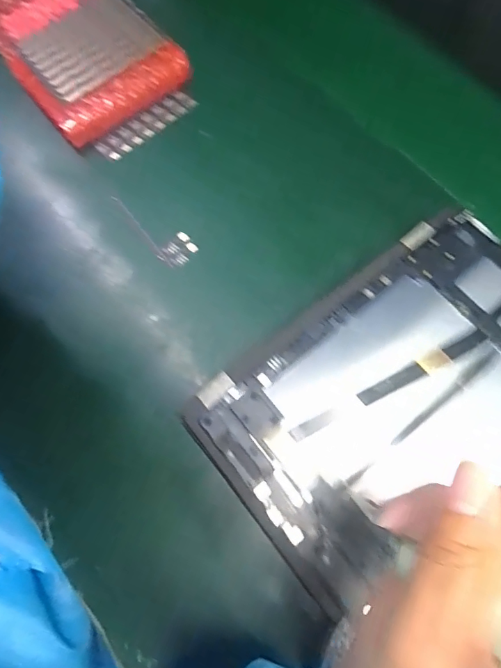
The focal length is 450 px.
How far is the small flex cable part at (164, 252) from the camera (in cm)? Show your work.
Edges: (111, 199), (198, 251)
True size ≈ 8.1 cm
Apparent size = √((198 - 111)² + (251 - 199)²) = 101 px
Depth = focal length × true size / apparent size = 450 × 8.1 / 101 = 36.1 cm
